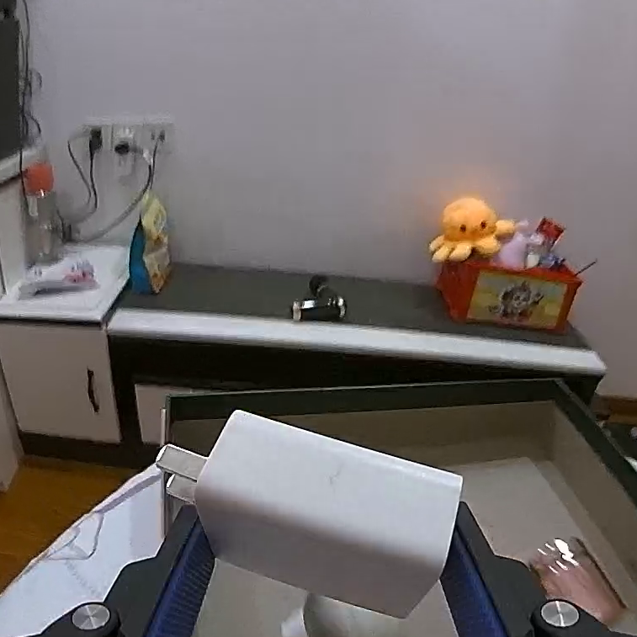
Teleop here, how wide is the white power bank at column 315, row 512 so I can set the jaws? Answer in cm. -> 4.9 cm.
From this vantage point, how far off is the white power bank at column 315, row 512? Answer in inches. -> 3.6 in.
